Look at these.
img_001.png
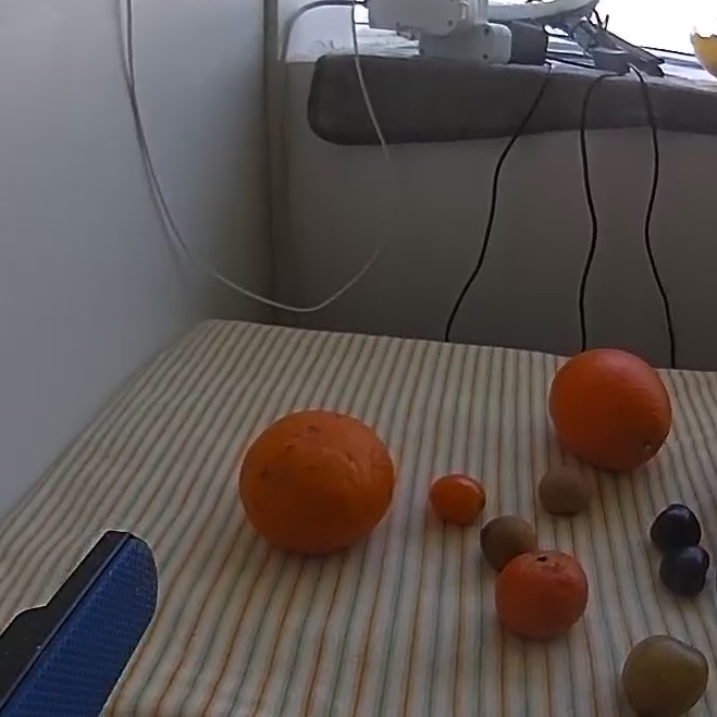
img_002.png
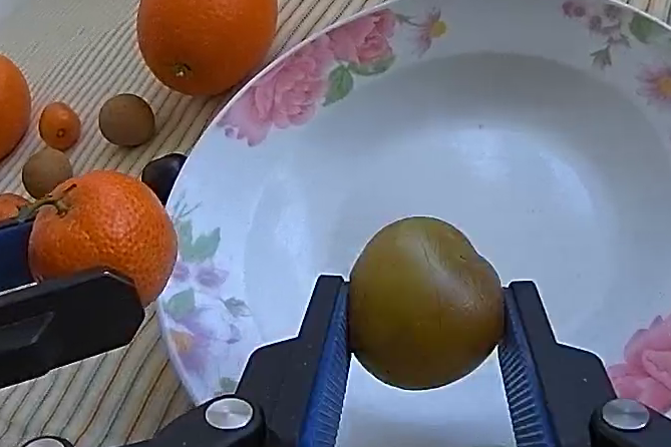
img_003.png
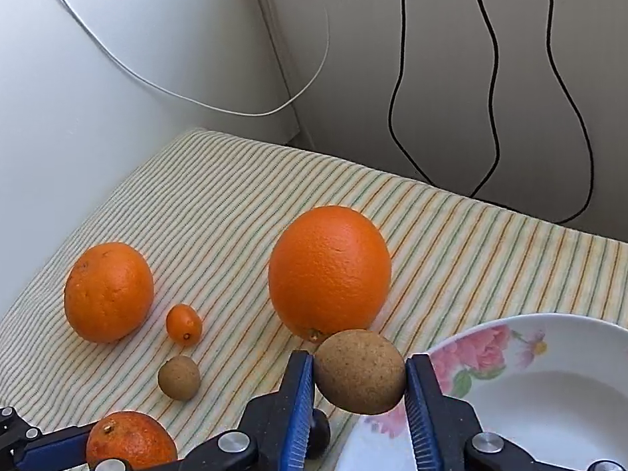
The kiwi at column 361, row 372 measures 25 millimetres across.
